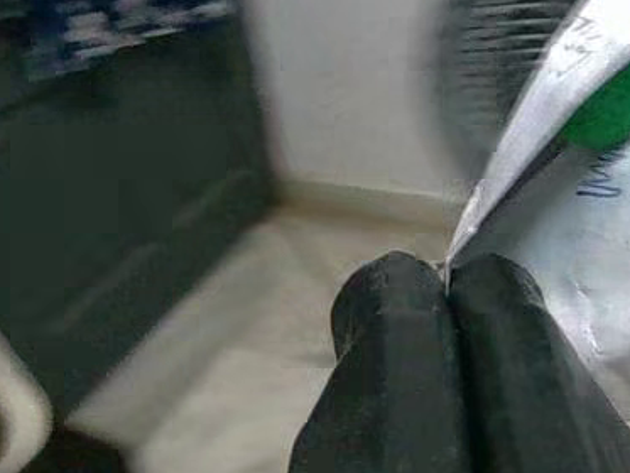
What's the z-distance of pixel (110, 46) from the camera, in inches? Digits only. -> 40.8
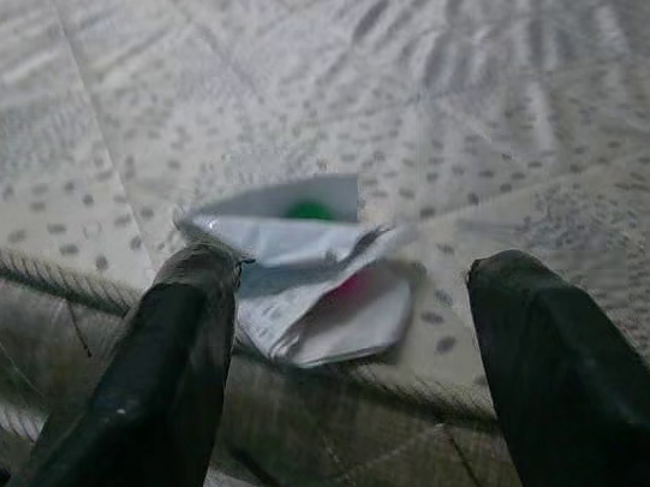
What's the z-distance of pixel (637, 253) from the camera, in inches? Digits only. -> 8.7
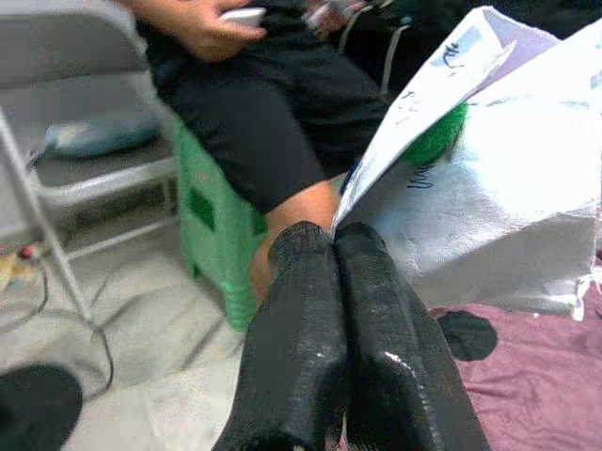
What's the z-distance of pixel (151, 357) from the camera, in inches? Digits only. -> 37.8
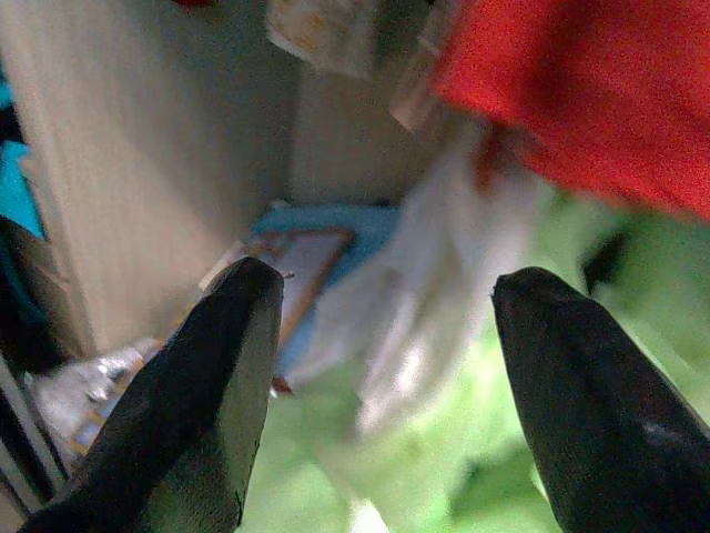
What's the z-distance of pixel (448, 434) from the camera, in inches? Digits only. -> 8.4
